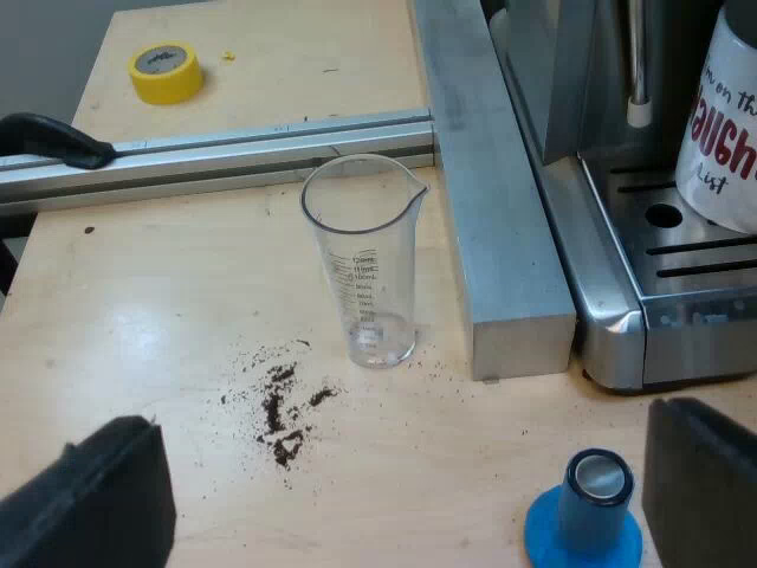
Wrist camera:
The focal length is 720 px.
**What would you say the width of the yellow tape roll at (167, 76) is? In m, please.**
Around 0.054 metres.

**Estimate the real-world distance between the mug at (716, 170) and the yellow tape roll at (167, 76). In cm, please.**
Around 41.5 centimetres.

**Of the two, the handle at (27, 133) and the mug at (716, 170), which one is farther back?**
The handle.

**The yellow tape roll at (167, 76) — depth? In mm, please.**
Around 571 millimetres.

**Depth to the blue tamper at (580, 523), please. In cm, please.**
Around 28.1 centimetres.

